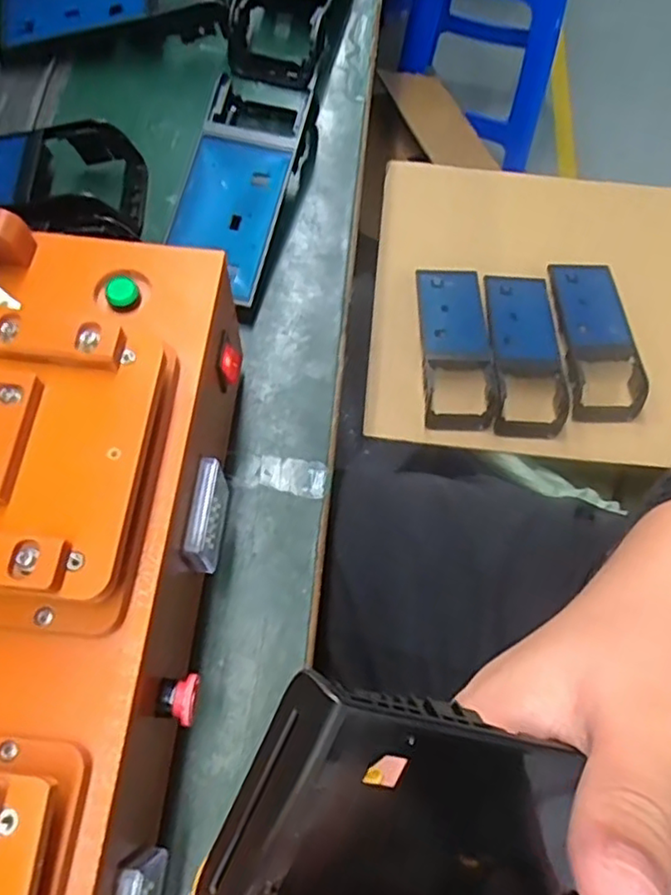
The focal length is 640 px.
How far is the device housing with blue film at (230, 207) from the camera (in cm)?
49.9
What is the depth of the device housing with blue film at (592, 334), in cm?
76.6
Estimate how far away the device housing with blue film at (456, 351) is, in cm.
75.9
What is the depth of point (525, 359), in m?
0.74
